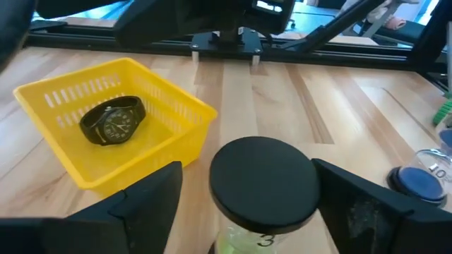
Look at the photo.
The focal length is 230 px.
Input: If the camera pans steadily, which direction, left or right, makes the black wristwatch drop out of view soonest?
Output: Right
Input: If the camera were level and pointing due south, would the black wristwatch be toward the west or east?
Output: East
